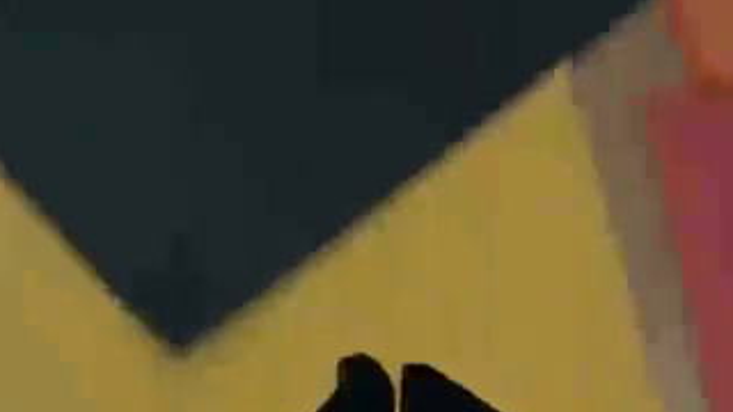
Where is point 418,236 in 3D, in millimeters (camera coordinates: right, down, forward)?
(15, 10, 230)

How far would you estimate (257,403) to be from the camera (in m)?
0.18

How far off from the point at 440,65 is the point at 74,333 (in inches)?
6.33

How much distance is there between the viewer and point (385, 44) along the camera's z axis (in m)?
0.27

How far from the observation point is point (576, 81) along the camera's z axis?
29.5cm

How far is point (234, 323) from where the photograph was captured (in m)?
0.20

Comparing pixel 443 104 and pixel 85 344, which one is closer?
pixel 85 344

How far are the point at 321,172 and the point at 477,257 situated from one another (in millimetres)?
55

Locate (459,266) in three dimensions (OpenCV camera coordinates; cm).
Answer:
(2.8, 1.9, 22.8)

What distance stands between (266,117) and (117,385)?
9.9 centimetres

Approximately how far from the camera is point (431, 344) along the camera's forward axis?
210 mm

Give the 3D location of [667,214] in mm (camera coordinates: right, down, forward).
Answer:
(106, 3, 268)

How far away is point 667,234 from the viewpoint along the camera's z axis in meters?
0.26

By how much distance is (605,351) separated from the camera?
0.23 m

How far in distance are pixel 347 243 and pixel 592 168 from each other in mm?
102

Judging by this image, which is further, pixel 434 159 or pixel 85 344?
pixel 434 159

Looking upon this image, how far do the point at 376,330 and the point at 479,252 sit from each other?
0.05 m

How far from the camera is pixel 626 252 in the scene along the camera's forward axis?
25.1 cm

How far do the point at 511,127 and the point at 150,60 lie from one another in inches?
4.96

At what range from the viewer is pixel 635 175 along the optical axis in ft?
0.90
